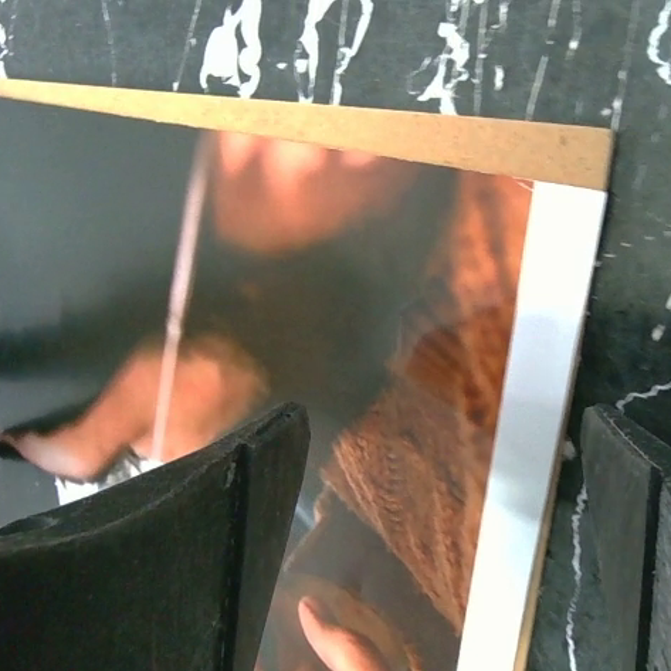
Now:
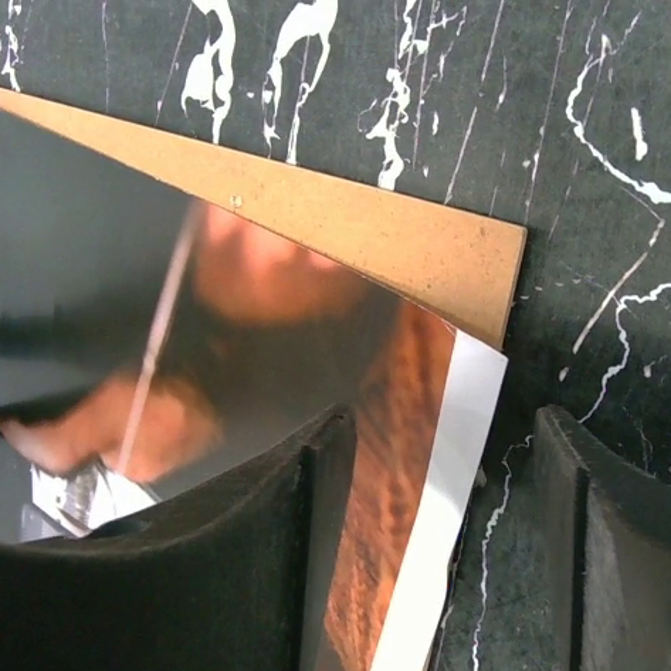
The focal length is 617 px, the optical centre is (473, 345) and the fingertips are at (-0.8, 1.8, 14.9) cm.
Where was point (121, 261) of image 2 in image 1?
[129, 229]
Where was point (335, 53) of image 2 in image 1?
[378, 11]
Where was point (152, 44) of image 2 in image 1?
[163, 21]
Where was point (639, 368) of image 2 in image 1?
out of view
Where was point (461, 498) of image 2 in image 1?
[541, 474]
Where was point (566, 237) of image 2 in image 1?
[655, 187]
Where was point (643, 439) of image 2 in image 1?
out of view
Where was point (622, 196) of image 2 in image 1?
out of view
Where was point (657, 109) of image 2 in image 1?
out of view
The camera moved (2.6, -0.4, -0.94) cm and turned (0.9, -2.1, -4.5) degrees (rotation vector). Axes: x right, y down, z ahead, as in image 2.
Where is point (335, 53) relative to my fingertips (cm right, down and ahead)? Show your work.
In image 1: (378, 11)
Lens distortion: small
Corrected for the turn = (378, 11) rotated by (-0.9, 2.1, 4.5) degrees = (427, 19)
Disparity in x = 427 - 335 = 92 px
Pixels from centre = 427 - 473 = -46 px
Depth = (focal length * move right - pixels from centre * move ahead) / disparity = (617 * 2.6 - (-46) * (-0.94)) / 92 = (1604.2 - 43.24) / 92 = 1560.96 / 92 = 17.0 cm
Right of the camera = (x - centre x) * depth / focal length = (335 - 473) * 17.0 / 617 = -3.8 cm
Down from the camera = (y - centre y) * depth / focal length = (53 - 345) * 17.0 / 617 = -8.0 cm
Offset = (right, down, depth) - fingertips = (-3.8, -8.0, 17.0) - (-0.8, 1.8, 14.9) = (-3.0, -9.8, 2.1) cm
Would the fingertips close on that exact spot? no
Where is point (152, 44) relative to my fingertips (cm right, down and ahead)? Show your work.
In image 1: (163, 21)
Lens distortion: small
Corrected for the turn = (163, 21) rotated by (-0.9, 2.1, 4.5) degrees = (218, 17)
Disparity in x = 218 - 152 = 66 px
Pixels from centre = 218 - 473 = -255 px
Depth = (focal length * move right - pixels from centre * move ahead) / disparity = (617 * 2.6 - (-255) * (-0.94)) / 66 = (1604.2 - 239.7) / 66 = 1364.5 / 66 = 20.7 cm
Right of the camera ≈ -11.0 cm
Down from the camera ≈ -10.2 cm
Offset = (right, down, depth) - fingertips = (-11.0, -10.2, 20.7) - (-0.8, 1.8, 14.9) = (-10.2, -12.0, 5.8) cm
Would the fingertips close on that exact spot? no
